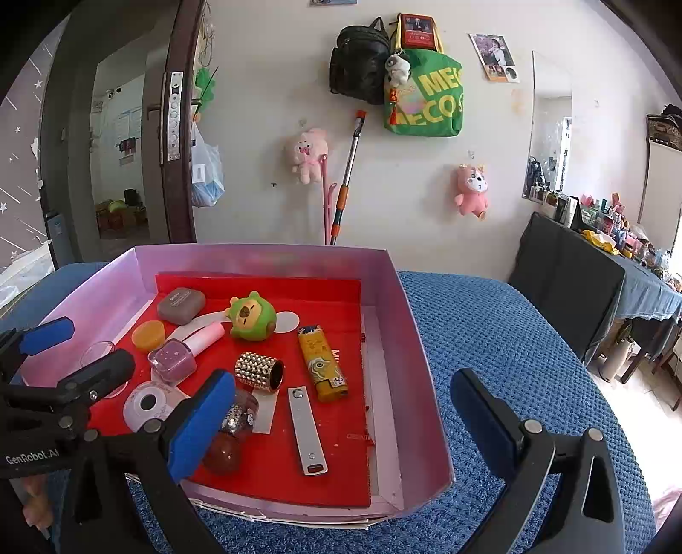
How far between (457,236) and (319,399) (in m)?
1.17

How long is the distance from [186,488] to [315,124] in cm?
116.5

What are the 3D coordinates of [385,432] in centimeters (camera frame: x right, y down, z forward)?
(2.9, 8.9, 15.4)

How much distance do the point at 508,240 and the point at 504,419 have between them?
1.36 m

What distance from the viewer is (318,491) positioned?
0.12 meters

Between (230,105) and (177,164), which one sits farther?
(230,105)

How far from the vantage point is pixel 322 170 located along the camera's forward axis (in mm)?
950

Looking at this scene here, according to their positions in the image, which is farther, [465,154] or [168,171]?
[465,154]

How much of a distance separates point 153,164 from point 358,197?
106.6 cm

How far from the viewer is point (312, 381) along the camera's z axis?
18.2 cm

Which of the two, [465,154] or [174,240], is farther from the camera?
[465,154]

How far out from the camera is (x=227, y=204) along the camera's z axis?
1122 millimetres

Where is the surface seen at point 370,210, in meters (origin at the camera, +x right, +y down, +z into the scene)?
(0.124, -0.375, 1.098)

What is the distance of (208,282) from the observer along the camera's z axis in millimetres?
261

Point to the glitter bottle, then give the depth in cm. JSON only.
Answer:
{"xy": [233, 431], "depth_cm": 12.7}

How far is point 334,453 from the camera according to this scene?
0.14 meters

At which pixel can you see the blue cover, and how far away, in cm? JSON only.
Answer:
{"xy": [511, 341], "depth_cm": 23.9}

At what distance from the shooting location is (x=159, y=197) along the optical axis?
3.395ft

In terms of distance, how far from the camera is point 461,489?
0.12 meters
